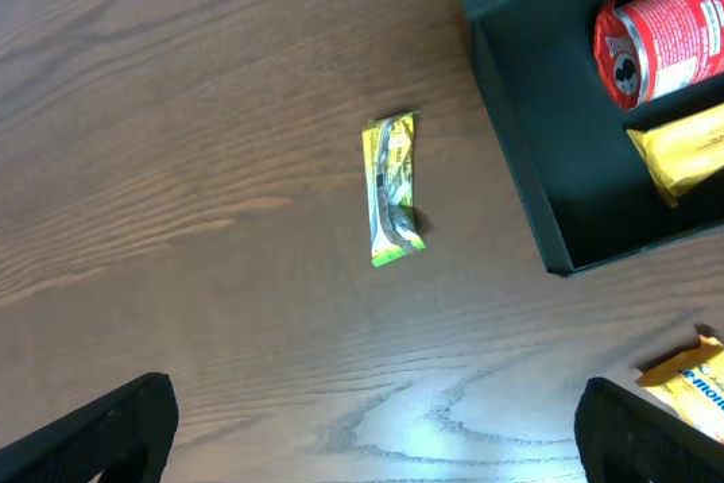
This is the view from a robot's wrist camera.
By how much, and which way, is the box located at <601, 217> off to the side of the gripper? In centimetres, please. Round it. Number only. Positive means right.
18
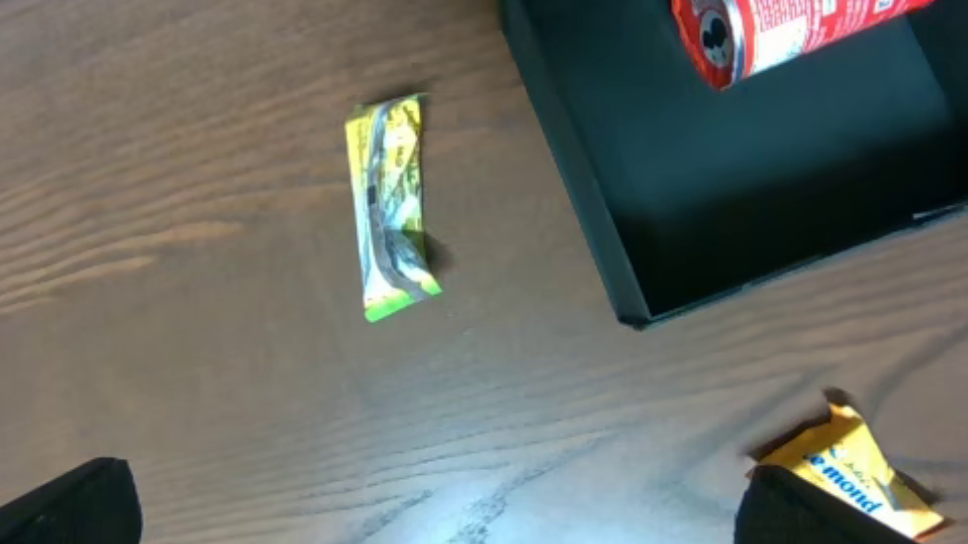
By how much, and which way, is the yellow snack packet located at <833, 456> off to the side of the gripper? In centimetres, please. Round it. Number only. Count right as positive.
19
